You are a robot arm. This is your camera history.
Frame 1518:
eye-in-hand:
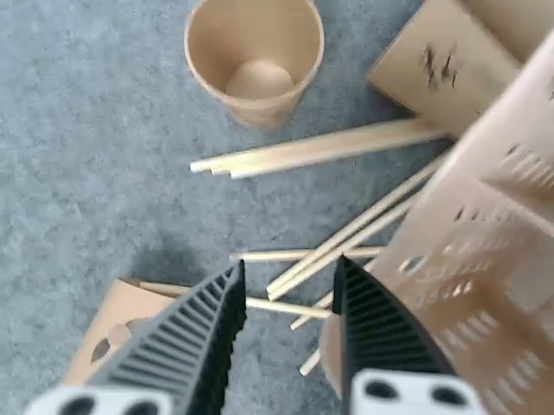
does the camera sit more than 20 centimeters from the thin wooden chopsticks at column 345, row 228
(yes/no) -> Yes.
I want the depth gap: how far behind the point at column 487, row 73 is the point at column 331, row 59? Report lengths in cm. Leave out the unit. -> 5.7
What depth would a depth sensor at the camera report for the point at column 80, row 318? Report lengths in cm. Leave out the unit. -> 28.7
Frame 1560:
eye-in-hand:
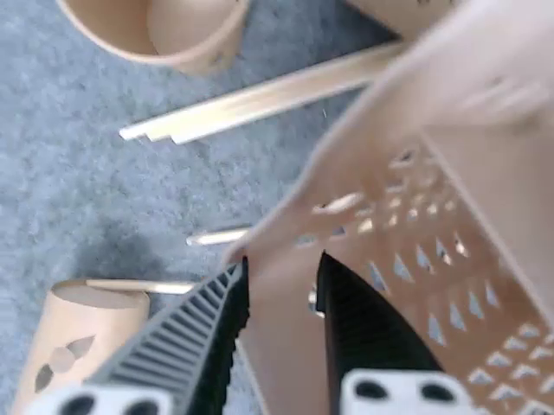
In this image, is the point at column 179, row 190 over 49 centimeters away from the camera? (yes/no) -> No.
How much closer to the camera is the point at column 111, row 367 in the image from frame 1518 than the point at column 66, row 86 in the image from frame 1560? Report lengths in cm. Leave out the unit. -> 14.8
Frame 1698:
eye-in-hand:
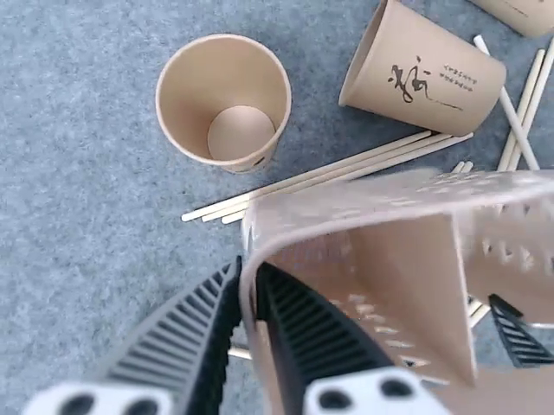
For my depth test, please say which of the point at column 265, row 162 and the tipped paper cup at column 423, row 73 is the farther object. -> point at column 265, row 162
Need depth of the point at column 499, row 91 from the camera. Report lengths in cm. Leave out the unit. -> 24.1
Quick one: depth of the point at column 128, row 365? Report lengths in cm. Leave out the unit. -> 8.2
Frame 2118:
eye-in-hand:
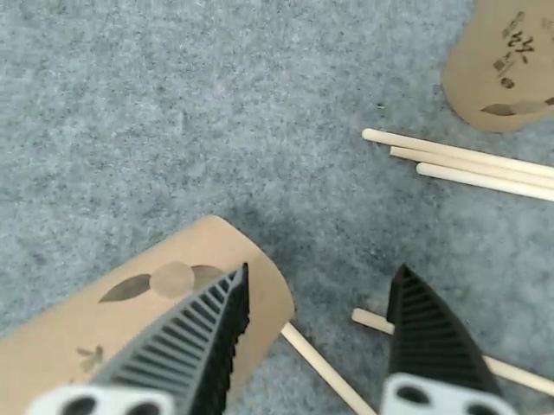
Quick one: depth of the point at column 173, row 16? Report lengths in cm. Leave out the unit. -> 19.6
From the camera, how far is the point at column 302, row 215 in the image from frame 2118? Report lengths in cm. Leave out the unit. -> 17.6
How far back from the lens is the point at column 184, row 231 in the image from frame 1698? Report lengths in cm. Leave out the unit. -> 30.7
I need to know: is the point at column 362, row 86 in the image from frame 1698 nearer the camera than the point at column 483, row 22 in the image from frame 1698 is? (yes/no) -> Yes.
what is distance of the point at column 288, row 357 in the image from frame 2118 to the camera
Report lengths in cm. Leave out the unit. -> 16.3
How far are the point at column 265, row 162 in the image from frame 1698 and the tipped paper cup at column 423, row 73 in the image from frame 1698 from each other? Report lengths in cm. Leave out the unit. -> 12.0
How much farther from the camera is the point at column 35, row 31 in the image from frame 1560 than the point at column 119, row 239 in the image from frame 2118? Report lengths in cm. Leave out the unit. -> 5.2
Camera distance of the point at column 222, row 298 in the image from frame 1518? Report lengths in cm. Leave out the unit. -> 10.6
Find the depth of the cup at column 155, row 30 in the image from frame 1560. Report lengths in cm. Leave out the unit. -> 22.3
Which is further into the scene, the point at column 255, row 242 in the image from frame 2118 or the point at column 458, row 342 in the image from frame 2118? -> point at column 255, row 242 in the image from frame 2118
